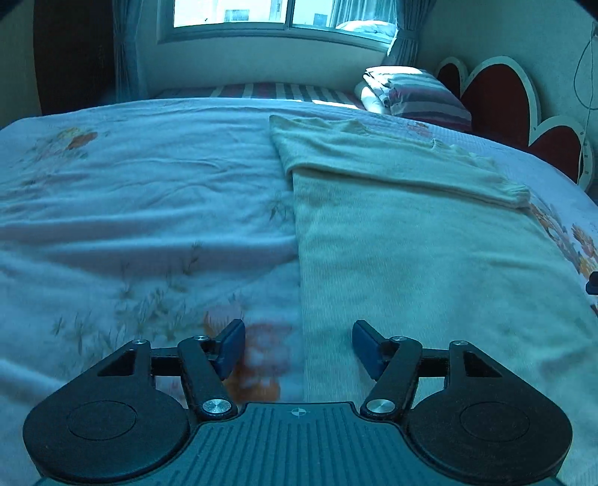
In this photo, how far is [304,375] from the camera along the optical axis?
5.80 inches

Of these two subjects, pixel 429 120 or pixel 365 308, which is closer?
pixel 365 308

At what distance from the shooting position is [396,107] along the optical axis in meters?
1.209

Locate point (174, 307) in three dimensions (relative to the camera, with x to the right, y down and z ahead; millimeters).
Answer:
(-84, 32, 172)

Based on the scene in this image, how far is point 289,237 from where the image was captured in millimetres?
224

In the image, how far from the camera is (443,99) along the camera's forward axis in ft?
3.791

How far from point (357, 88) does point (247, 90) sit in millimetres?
729

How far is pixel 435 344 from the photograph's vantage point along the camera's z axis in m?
0.166

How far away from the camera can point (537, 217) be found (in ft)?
1.089

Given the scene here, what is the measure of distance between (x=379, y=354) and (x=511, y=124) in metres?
1.620

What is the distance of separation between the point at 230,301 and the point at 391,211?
0.582ft

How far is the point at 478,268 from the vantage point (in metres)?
0.227

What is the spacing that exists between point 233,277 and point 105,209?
0.160m

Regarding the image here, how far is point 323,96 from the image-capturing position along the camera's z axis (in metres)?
1.592

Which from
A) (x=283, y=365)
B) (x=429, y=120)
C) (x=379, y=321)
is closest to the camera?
(x=283, y=365)

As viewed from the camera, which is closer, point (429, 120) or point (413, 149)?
point (413, 149)

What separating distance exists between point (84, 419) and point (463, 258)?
0.281m

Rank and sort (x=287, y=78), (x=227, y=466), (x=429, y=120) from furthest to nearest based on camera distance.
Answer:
(x=287, y=78) → (x=429, y=120) → (x=227, y=466)

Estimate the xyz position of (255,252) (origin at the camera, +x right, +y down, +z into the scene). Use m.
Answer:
(-0.034, -0.005, 0.210)

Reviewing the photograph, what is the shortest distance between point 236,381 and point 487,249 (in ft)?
0.879

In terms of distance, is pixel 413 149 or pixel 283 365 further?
pixel 413 149

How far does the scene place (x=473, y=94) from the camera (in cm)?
128.1

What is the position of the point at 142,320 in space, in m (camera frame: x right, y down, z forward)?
(-0.104, 0.040, 0.161)
